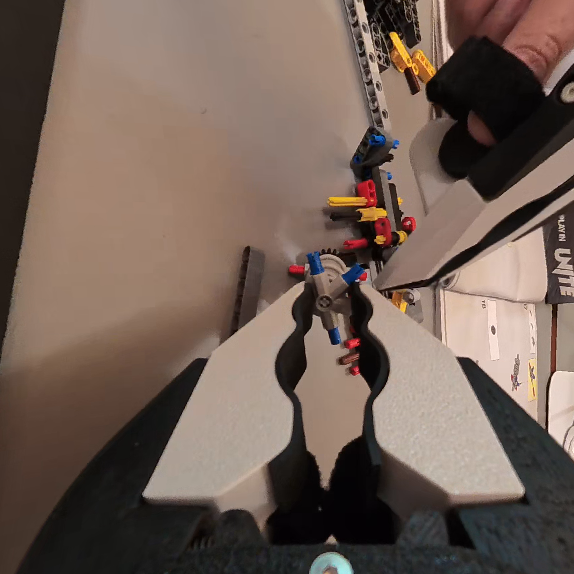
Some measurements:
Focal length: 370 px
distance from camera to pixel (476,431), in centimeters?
about 6.7 cm
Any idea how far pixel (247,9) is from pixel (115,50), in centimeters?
about 7.3 cm
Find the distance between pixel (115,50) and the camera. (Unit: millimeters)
about 157 mm
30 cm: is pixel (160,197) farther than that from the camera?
no
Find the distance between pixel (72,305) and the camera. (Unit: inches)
about 5.4 in
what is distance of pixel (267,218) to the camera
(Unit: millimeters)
about 187 mm
